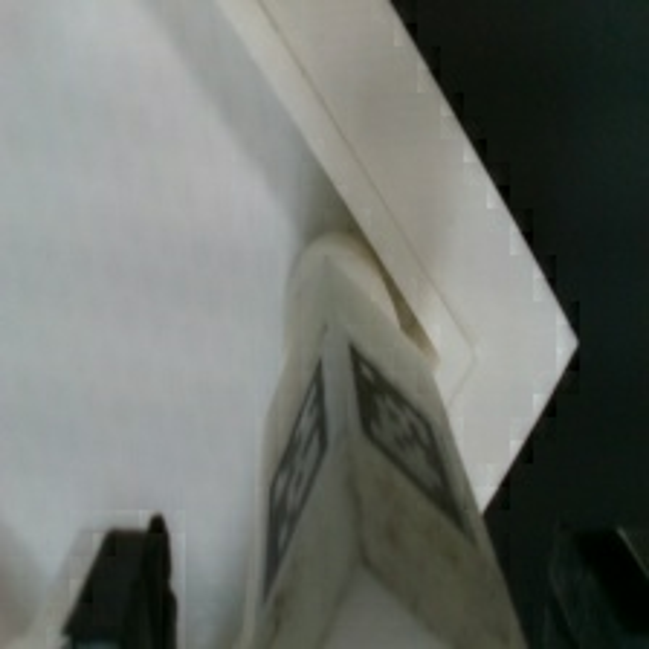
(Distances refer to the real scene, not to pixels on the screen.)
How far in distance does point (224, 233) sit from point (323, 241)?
3.1 centimetres

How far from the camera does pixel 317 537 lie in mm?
63

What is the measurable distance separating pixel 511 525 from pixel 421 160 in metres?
0.09

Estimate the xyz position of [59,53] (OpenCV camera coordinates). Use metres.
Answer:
(-0.077, -0.042, 0.130)

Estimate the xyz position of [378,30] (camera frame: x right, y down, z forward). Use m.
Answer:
(0.012, -0.039, 0.109)

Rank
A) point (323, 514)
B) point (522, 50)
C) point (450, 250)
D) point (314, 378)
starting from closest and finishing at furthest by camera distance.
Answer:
point (323, 514) < point (314, 378) < point (450, 250) < point (522, 50)

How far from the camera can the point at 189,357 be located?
14.6 cm

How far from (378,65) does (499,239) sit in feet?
0.13

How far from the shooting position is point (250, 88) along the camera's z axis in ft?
0.44

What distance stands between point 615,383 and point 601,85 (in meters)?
0.06

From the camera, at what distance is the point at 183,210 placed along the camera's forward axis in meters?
0.14

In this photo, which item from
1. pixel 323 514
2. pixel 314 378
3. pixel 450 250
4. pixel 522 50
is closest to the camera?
pixel 323 514

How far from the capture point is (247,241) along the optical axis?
0.14 metres

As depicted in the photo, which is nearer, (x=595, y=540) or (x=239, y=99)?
(x=595, y=540)

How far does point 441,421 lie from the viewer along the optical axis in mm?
96

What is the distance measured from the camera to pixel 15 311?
0.462 ft

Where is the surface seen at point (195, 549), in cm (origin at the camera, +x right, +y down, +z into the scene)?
(-4.6, 4.4, 15.7)

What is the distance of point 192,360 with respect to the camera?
14.6cm

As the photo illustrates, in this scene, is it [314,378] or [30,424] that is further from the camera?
[30,424]

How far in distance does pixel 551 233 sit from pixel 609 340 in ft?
0.10

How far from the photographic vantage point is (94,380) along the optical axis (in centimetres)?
14.6

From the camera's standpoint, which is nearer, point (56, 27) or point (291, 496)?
point (291, 496)

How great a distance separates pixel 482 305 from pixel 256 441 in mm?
76
